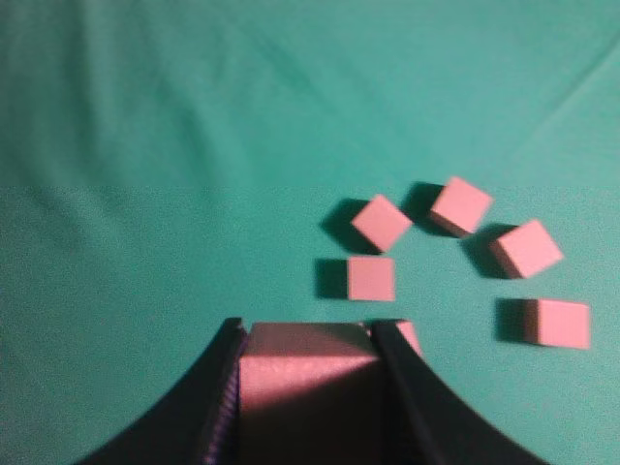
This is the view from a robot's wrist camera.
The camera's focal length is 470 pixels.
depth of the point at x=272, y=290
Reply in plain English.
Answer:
The point at x=272, y=290 lies at roughly 14.4 inches from the camera.
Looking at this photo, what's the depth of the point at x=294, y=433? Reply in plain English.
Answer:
From where the picture was taken, the point at x=294, y=433 is about 3.8 inches away.
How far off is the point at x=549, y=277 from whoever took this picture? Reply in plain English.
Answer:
From the lens, the point at x=549, y=277 is about 13.9 inches away.
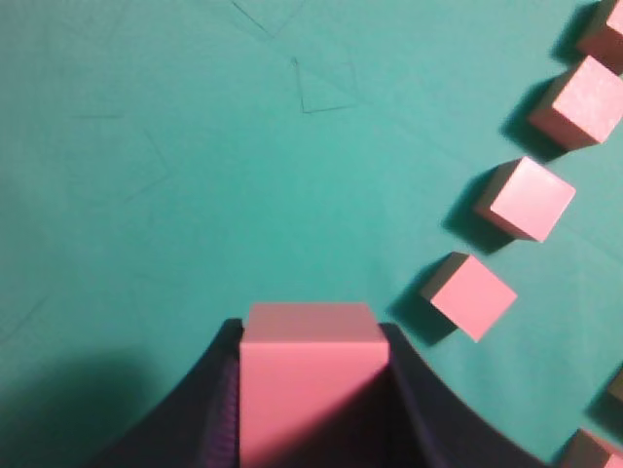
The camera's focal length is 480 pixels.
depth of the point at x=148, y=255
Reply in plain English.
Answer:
The point at x=148, y=255 lies at roughly 10.3 inches from the camera.
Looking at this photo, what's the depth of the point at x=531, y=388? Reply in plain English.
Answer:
From where the picture was taken, the point at x=531, y=388 is about 10.2 inches away.
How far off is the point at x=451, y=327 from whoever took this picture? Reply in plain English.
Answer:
From the lens, the point at x=451, y=327 is about 10.2 inches away.
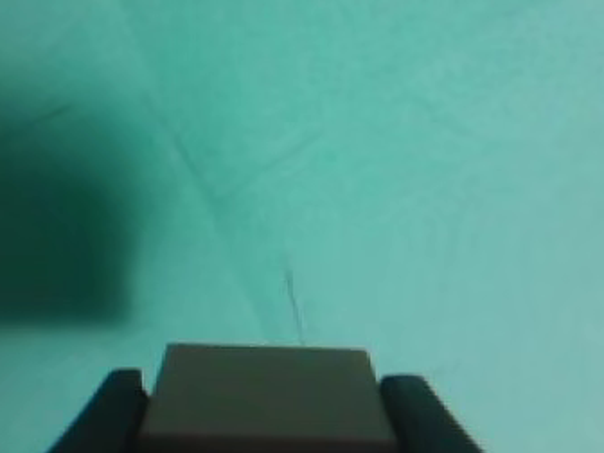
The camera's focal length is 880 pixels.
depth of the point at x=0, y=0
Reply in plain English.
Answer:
The point at x=0, y=0 lies at roughly 6.7 inches from the camera.
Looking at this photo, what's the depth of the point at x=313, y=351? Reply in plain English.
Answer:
From where the picture was taken, the point at x=313, y=351 is about 5.1 inches away.
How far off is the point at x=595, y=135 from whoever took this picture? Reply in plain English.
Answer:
From the lens, the point at x=595, y=135 is about 7.3 inches away.
